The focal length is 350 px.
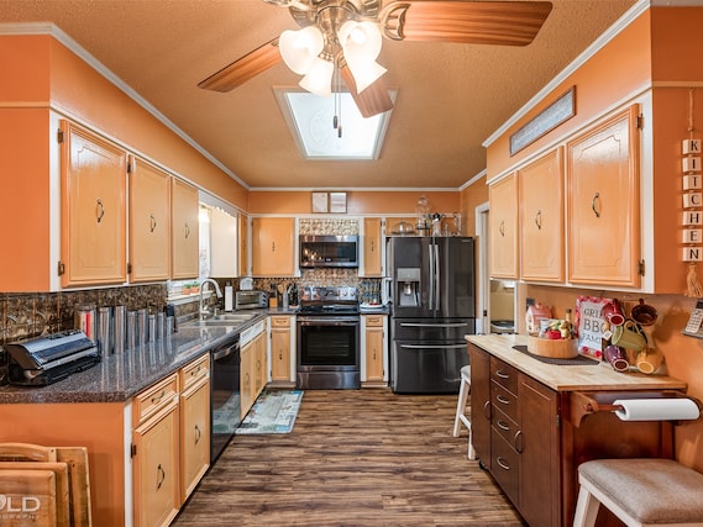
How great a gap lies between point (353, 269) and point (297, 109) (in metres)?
2.55

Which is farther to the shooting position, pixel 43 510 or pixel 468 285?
pixel 468 285

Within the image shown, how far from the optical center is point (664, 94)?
57.4 inches

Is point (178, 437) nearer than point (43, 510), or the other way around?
point (43, 510)

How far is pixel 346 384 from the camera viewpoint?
13.6 feet

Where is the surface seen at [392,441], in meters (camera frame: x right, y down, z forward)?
(0.34, 1.49, 2.91)

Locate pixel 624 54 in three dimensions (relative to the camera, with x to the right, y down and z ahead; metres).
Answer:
(1.24, -0.95, 1.59)

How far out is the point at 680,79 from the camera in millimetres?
1454

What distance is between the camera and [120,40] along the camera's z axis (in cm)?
168

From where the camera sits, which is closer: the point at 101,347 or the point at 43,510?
the point at 43,510

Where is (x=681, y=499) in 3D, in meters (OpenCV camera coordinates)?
(1.16, 0.83, 1.23)

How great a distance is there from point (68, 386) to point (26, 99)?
131 cm

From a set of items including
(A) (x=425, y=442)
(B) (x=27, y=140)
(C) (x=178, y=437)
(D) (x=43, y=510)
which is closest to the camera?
(D) (x=43, y=510)

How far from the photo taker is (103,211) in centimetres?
187

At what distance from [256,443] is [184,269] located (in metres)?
1.55

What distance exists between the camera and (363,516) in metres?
2.04

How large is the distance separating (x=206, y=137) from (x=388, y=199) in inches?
98.2

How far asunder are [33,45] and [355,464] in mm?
3054

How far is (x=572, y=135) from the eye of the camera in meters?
1.92

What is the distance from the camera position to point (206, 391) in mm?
2374

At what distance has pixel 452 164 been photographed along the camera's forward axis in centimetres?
369

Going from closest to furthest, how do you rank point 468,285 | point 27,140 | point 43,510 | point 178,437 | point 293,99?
point 43,510 → point 27,140 → point 178,437 → point 293,99 → point 468,285

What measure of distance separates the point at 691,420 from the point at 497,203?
184cm
